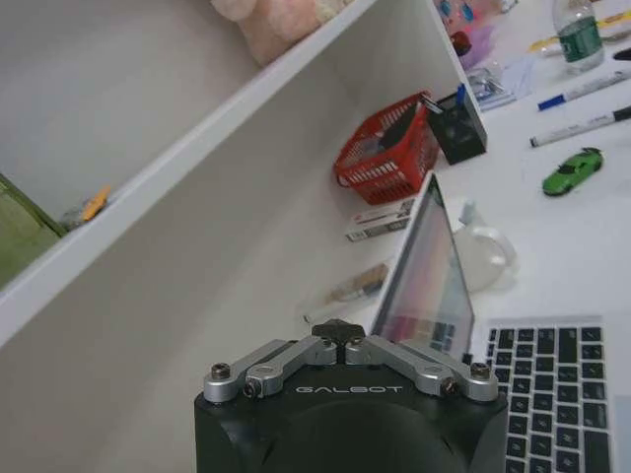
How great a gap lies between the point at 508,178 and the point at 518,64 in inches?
18.50

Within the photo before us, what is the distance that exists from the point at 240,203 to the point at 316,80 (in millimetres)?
371

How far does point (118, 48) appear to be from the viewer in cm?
52.3

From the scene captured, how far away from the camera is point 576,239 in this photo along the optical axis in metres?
0.452

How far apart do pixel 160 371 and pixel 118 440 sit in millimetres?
86

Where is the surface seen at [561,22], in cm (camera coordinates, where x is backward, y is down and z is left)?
(-69.4, -39.7, -44.3)

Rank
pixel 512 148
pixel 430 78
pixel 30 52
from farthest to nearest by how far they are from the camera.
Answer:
pixel 430 78 → pixel 512 148 → pixel 30 52

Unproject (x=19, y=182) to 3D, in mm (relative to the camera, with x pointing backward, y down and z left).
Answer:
(-420, -64, 324)

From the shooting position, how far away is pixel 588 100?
651 millimetres

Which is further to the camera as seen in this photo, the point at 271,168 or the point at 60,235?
the point at 271,168

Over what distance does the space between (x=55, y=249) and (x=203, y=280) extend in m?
0.306

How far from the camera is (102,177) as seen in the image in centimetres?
48.2

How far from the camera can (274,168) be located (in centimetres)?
69.9

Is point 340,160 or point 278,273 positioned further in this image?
point 340,160

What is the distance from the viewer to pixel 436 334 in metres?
0.315

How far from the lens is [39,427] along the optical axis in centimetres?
40.0

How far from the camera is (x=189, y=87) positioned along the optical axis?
1.950ft

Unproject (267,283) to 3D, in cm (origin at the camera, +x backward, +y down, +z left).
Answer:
(-64.6, 6.9, 8.1)

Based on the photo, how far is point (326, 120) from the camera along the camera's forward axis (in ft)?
2.738

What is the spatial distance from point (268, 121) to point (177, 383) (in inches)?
18.22

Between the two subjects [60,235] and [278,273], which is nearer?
[60,235]

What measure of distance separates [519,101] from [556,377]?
0.637 metres

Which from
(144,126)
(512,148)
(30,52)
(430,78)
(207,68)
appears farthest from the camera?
(430,78)
